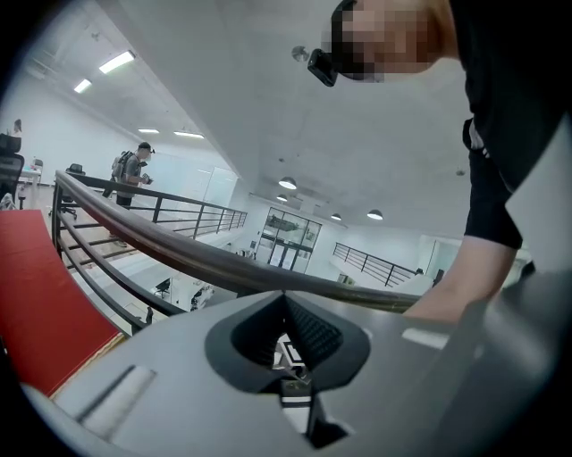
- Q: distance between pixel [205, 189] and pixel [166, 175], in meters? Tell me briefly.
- The direct distance between pixel [205, 189] and pixel [166, 175] works out to 1.79 m.
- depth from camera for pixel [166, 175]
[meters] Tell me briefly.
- The depth of pixel [166, 175] is 3.88 m.
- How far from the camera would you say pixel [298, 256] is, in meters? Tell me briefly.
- The depth of pixel [298, 256] is 8.17 m.
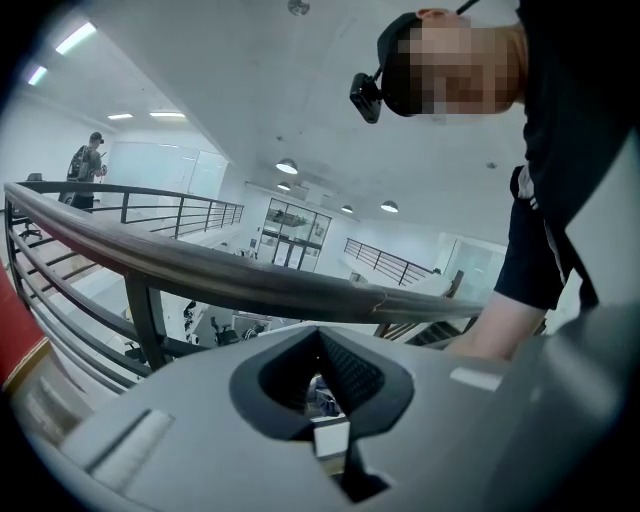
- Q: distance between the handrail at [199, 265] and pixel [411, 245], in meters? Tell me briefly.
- The direct distance between the handrail at [199, 265] and pixel [411, 245] works out to 5.63 m.
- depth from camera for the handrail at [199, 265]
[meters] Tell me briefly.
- The depth of the handrail at [199, 265] is 0.17 m.
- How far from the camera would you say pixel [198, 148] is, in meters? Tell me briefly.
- The depth of pixel [198, 148] is 2.98 m.
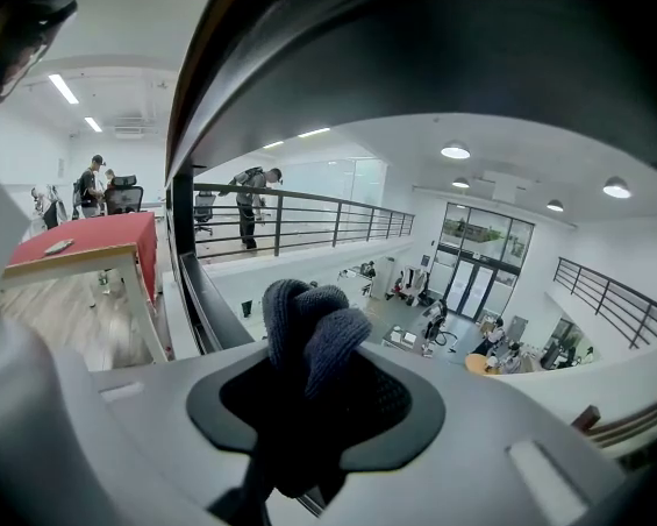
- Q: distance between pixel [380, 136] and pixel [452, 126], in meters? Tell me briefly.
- The direct distance between pixel [380, 136] and pixel [452, 126] works out to 1.74 m.
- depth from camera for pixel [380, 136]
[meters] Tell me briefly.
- The depth of pixel [380, 136] is 2.92 m.
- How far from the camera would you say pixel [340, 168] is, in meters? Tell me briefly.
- The depth of pixel [340, 168] is 4.83 m.
